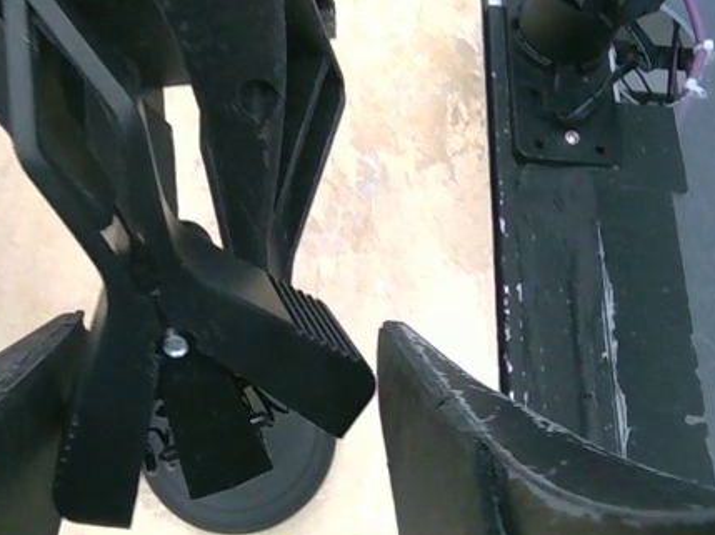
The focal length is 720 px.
**Question:** Where, left or right, would the black clip at pixel [209, 329] be in a left-right mirrored copy of the picture?
**Answer:** right

**Question:** Sweeping sideways from the photo's centre, which direction gets you to the edge without ever passing the black clip at pixel [209, 329], left or right?
**Answer:** right

